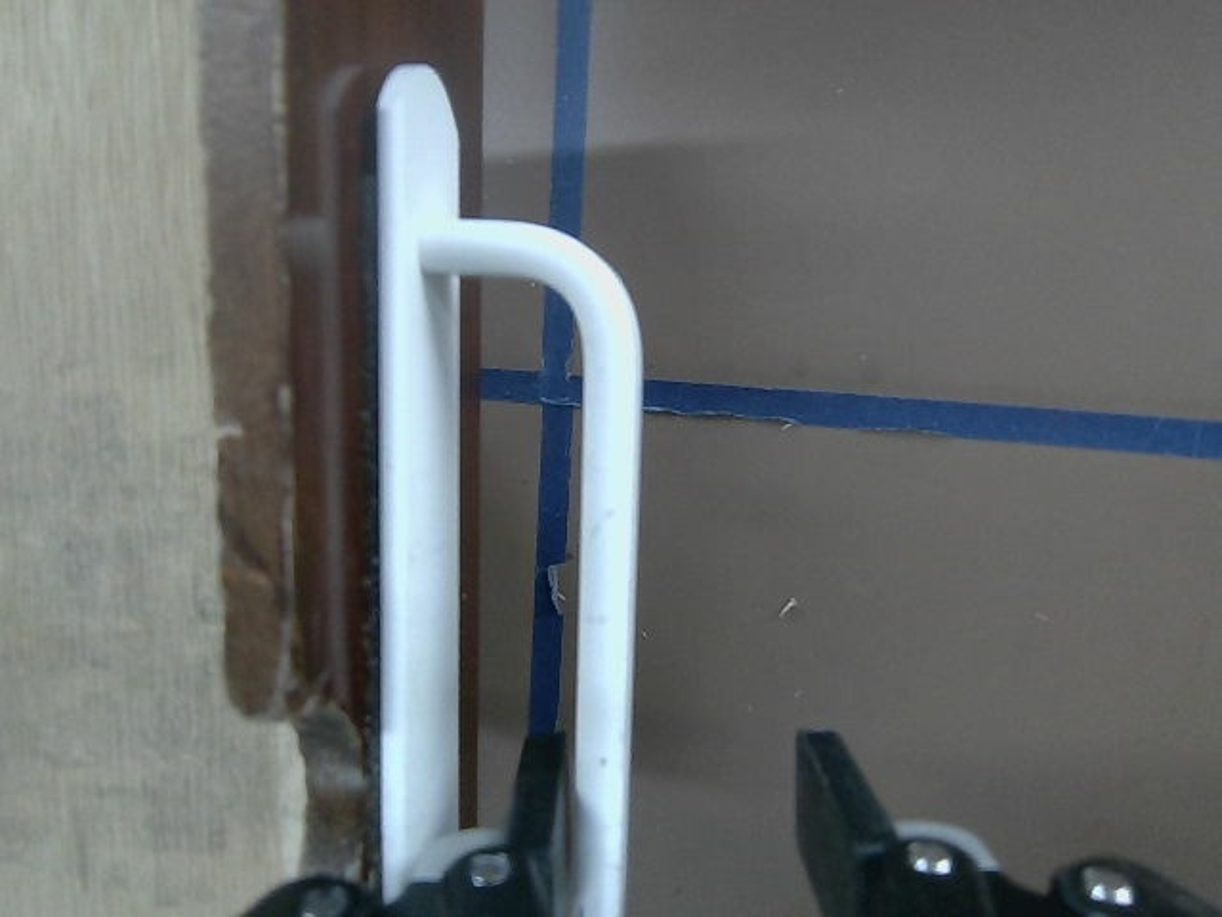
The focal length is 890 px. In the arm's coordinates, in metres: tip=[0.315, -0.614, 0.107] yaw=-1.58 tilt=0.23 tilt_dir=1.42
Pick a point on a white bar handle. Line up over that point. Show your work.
White bar handle: pixel (426, 247)
Spot straight below the gripper: (681, 781)
Offset right in the picture ≈ -0.024 m
Offset up in the picture ≈ 0.090 m
Picture right, in the arm's axes = (cos(yaw), sin(yaw)) = (cos(-1.58), sin(-1.58)) = (-0.009, -1.000)
Picture up, in the arm's axes = (-sin(yaw), cos(yaw)) = (1.000, -0.009)
Move = offset right × picture right + offset up × picture up = -0.024 × (-0.009, -1.000) + 0.090 × (1.000, -0.009) = (0.090, 0.023) m
Target = tip + move = (0.315, -0.614) + (0.090, 0.023) = (0.405, -0.591) m
Length of the move = √(0.090² + 0.023²) = 0.093 m
Lined up before moving (within 0.02 m)? 0.093 ≥ 0.02, so no
